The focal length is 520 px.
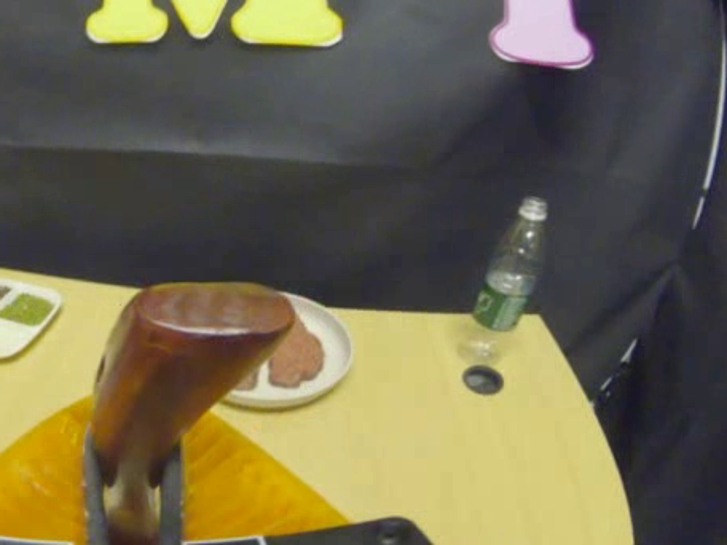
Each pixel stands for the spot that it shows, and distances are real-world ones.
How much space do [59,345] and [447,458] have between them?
17.78 inches

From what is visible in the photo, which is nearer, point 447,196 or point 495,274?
point 495,274

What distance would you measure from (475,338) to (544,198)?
32.6 centimetres

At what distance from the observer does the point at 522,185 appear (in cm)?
79.1

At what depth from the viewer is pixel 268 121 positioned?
675 millimetres

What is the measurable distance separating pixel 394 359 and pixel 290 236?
0.27m

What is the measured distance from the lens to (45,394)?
0.44m

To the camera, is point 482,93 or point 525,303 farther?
point 482,93

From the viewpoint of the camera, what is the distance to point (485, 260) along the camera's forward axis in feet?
2.76

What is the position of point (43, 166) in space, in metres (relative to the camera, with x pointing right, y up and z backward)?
(-0.456, 0.173, -0.623)

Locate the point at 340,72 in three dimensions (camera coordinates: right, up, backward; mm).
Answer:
(-15, 306, -669)

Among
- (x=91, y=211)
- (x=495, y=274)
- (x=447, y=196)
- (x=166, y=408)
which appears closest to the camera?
(x=166, y=408)

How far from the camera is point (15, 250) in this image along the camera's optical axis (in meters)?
0.67

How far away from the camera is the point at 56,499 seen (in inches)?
3.25

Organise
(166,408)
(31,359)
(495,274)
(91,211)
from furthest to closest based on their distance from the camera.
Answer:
1. (91,211)
2. (495,274)
3. (31,359)
4. (166,408)

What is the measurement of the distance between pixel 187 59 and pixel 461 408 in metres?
0.61

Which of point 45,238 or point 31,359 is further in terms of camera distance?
point 45,238

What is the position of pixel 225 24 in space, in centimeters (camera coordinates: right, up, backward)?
(-16.3, 38.3, -61.3)

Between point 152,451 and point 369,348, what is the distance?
539mm

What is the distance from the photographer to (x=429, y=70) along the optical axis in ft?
2.26

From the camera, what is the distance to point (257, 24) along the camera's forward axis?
624 millimetres

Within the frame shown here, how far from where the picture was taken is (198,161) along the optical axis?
67.5cm

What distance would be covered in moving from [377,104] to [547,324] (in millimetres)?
547
